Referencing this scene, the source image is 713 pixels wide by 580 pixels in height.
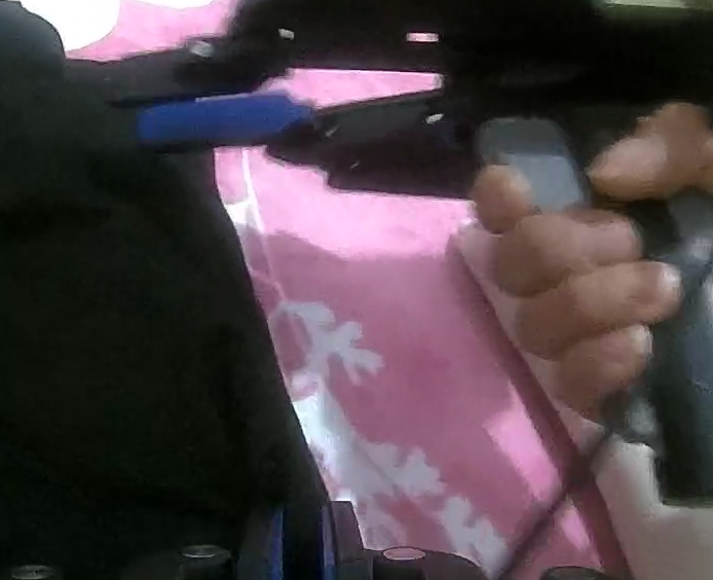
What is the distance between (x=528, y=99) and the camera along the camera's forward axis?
0.20m

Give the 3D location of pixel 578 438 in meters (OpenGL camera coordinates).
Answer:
(0.096, -0.062, -0.316)

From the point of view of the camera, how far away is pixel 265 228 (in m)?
0.30

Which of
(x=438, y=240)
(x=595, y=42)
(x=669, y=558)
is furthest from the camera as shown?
(x=438, y=240)

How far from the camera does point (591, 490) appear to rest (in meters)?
0.31

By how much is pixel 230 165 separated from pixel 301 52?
0.13 metres

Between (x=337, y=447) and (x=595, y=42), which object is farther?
(x=337, y=447)

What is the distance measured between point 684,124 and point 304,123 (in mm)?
118

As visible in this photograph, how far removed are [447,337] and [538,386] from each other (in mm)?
51

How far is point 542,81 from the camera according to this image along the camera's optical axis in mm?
192

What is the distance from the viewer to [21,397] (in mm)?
189

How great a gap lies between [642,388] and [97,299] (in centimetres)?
15.3

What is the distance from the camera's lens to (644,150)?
175 millimetres

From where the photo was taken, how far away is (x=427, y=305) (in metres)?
0.33

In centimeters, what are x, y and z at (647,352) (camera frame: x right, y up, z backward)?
(7.1, -1.4, -17.7)

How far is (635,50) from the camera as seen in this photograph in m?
0.18

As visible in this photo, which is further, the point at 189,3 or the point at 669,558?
the point at 189,3

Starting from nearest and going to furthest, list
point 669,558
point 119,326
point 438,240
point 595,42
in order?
point 595,42
point 119,326
point 669,558
point 438,240

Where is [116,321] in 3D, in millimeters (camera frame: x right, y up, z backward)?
(-70, -9, -218)

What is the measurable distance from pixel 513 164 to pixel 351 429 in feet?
0.37

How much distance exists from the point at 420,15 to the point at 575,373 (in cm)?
9.6

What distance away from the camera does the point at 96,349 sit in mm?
210
